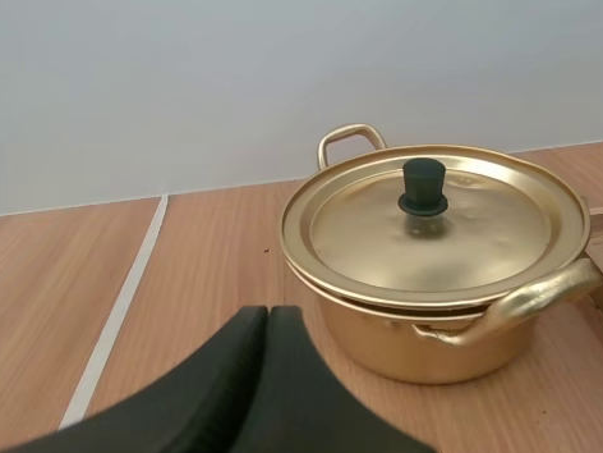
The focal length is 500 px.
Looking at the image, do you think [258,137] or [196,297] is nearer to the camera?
[196,297]

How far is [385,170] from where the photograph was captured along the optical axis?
34.2cm

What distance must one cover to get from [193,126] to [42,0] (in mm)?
159

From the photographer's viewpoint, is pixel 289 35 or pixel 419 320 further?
pixel 289 35

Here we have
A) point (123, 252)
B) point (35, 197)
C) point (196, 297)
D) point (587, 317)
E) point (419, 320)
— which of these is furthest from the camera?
point (35, 197)

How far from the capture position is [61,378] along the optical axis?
0.320m

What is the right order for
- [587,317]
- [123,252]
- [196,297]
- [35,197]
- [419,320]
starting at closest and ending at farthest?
[419,320]
[587,317]
[196,297]
[123,252]
[35,197]

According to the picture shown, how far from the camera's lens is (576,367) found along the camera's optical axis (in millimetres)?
270

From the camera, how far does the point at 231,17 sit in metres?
0.416

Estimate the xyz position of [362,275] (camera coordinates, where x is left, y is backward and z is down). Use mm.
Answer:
(-30, -250, 24)

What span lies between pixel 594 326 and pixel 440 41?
0.877 ft

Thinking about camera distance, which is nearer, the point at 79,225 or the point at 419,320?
the point at 419,320

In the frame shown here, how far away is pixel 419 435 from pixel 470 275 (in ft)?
0.279

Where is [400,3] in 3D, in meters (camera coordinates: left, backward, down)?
(-0.084, -0.411, -0.190)

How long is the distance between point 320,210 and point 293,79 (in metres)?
0.186

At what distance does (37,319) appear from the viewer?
14.63 inches

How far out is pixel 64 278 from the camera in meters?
0.412

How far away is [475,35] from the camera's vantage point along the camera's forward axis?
16.75 inches

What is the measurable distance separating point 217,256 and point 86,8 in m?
0.235

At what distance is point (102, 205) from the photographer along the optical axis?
1.675ft

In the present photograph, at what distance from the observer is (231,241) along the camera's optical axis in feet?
1.389

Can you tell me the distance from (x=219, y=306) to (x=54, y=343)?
113 mm

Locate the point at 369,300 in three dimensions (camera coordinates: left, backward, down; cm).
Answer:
(-3.1, -22.9, 3.3)
